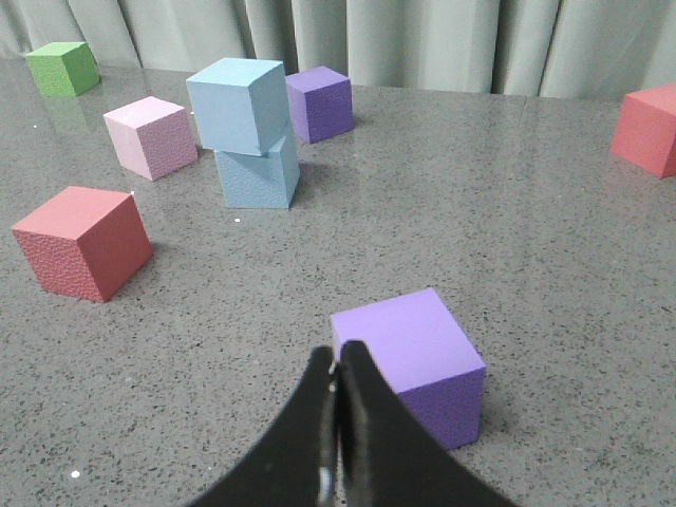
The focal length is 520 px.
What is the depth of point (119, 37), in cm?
83.2
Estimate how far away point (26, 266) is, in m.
0.439
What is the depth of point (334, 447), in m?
0.081
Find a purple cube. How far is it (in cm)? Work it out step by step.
Position in the image: (409, 360)
Endpoints: (363, 306), (481, 403)
Span in pixels = √((481 - 363)² + (403 - 306)²) = 153 px
Actual span ≈ 7.7 cm
Distance from the camera = focal length × actual span / span in pixels = 520 × 7.7 / 153 = 26.2 cm
